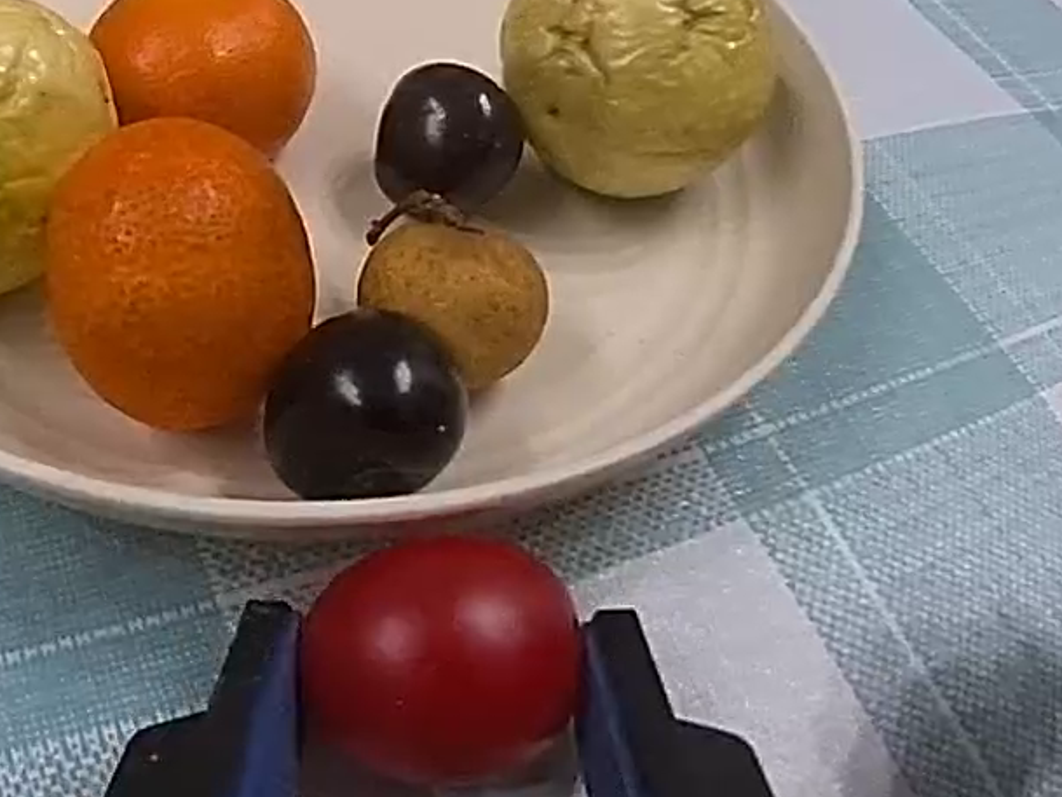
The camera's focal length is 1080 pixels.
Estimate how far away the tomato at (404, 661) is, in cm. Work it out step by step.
Actual span: about 3.0 cm
Endpoints: (300, 661), (579, 661)
Apparent span = 579 - 300 = 279 px
Depth = focal length * actual span / apparent span = 1080 * 3.0 / 279 = 11.6 cm
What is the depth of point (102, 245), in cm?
12.4
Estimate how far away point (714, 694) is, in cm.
13.6
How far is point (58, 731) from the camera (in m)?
0.123
